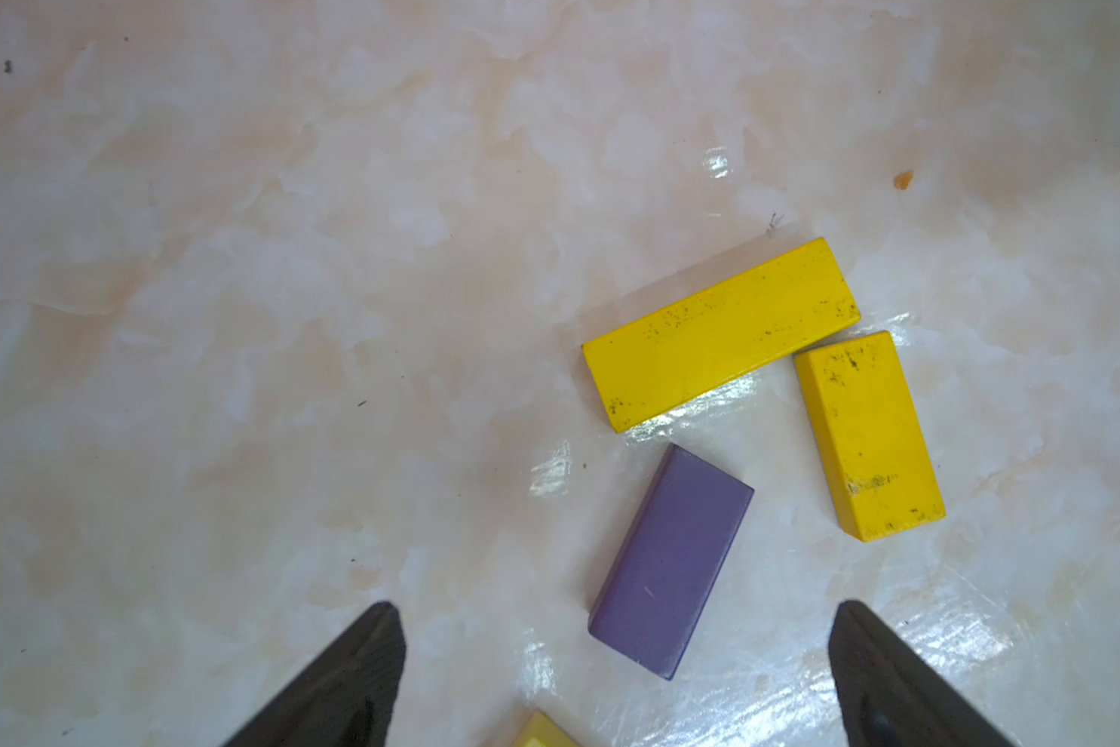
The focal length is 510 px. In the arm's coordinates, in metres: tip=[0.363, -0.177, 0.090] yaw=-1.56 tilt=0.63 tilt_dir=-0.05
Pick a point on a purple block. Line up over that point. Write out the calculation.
Purple block: pixel (669, 560)
Spot straight below the gripper: (614, 536)
Gap right in the picture: about 0.017 m
Gap up in the picture: about -0.004 m
Picture right, in the arm's axes = (cos(yaw), sin(yaw)) = (cos(-1.56), sin(-1.56)) = (0.011, -1.000)
Picture up, in the arm's axes = (-sin(yaw), cos(yaw)) = (1.000, 0.011)
Move = gap right * picture right + gap up * picture up = 0.017 * (0.011, -1.000) + (-0.004) * (1.000, 0.011) = (-0.004, -0.017) m
Target = tip + move = (0.363, -0.177) + (-0.004, -0.017) = (0.359, -0.194) m
Length of the move = sqrt((-0.004)^2 + (-0.017)^2) = 0.017 m
Lined up already (within 0.02 m)? 0.017 < 0.02, so yes
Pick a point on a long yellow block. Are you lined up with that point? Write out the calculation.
Long yellow block: pixel (721, 333)
Spot straight below the gripper: (614, 536)
Gap right in the picture: about 0.035 m
Gap up in the picture: about 0.063 m
Picture right, in the arm's axes = (cos(yaw), sin(yaw)) = (cos(-1.56), sin(-1.56)) = (0.011, -1.000)
Picture up, in the arm's axes = (-sin(yaw), cos(yaw)) = (1.000, 0.011)
Move = gap right * picture right + gap up * picture up = 0.035 * (0.011, -1.000) + 0.063 * (1.000, 0.011) = (0.063, -0.034) m
Target = tip + move = (0.363, -0.177) + (0.063, -0.034) = (0.426, -0.211) m
Length of the move = sqrt(0.063^2 + (-0.034)^2) = 0.072 m
Lined up (within 0.02 m)? 0.072 >= 0.02, so no
